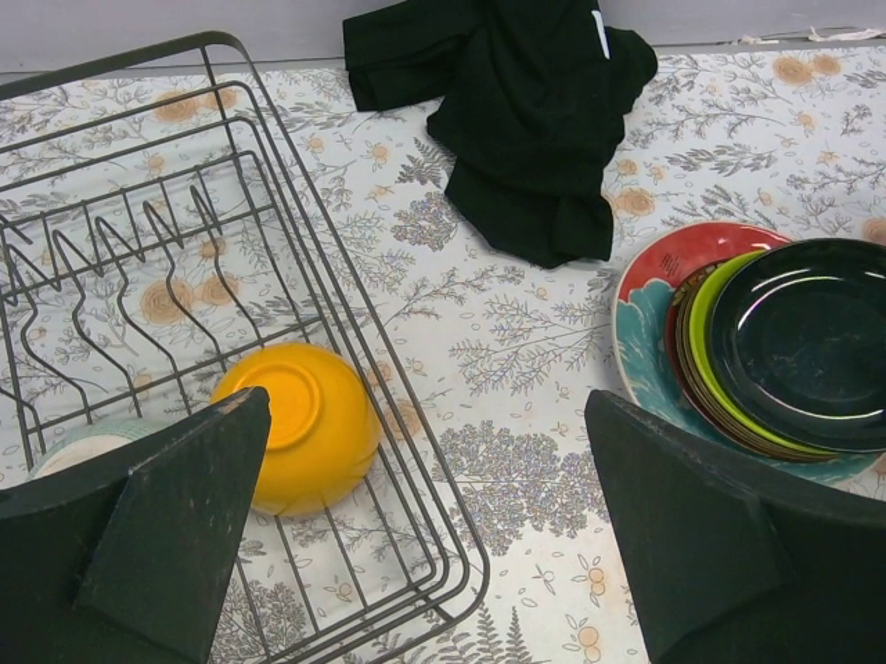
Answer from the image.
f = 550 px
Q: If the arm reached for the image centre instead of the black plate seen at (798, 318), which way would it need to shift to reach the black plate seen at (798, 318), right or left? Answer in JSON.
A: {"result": "right"}
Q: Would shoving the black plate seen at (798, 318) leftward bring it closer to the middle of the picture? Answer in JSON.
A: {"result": "yes"}
